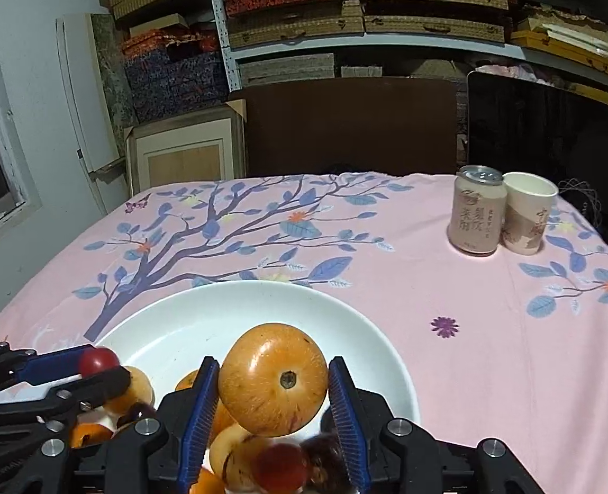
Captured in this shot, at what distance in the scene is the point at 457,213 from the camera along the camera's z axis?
346mm

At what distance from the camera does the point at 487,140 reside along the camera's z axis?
3.231ft

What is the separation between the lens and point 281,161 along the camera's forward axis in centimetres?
130.6

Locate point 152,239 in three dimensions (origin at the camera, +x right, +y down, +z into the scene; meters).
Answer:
(-0.228, -0.015, 0.455)

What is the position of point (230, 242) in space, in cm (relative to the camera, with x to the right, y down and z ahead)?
(-9.7, -0.6, 42.4)

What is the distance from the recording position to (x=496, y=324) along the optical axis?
0.835 ft

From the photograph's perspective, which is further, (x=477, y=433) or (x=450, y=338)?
(x=450, y=338)

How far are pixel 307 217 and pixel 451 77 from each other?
1063 millimetres

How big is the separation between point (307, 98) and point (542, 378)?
47.71 inches

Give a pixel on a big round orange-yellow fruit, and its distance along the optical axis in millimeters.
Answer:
[273, 387], 105 millimeters

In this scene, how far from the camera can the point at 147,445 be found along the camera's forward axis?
0.206 ft

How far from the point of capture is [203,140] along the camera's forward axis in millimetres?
1293

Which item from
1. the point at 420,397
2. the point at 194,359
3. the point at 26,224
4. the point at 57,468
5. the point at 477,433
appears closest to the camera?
the point at 57,468

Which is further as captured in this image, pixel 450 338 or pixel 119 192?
pixel 119 192

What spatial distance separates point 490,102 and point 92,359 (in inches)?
48.54

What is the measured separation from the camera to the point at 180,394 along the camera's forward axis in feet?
0.294

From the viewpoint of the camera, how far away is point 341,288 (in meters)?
0.321

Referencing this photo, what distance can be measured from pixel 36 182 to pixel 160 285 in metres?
1.205
